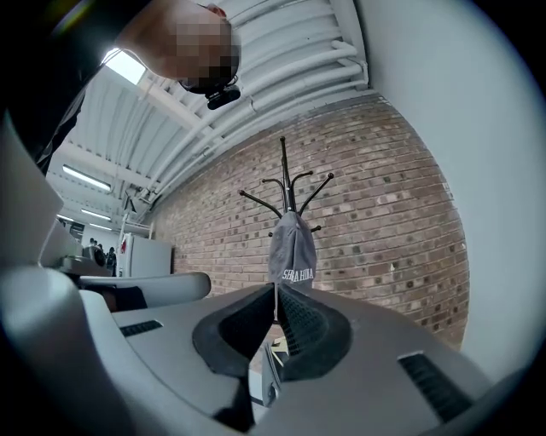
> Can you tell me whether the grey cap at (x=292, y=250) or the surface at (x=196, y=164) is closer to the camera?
the grey cap at (x=292, y=250)
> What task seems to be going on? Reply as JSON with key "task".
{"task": "hanging a grey item on a coat stand or taking it off"}
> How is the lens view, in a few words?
Wide fisheye view with dark corners
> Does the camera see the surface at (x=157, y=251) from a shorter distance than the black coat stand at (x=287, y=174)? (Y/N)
N
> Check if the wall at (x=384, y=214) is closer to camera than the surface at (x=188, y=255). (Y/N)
Y
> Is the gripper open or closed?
Closed or nearly closed
